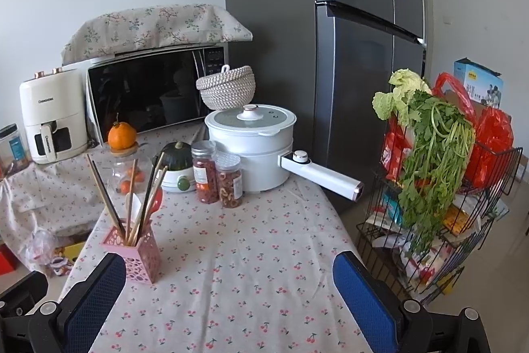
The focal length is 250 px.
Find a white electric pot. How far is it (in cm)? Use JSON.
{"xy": [257, 133], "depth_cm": 53.9}
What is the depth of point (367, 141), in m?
0.859
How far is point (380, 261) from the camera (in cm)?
53.9
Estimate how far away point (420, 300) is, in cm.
40.9
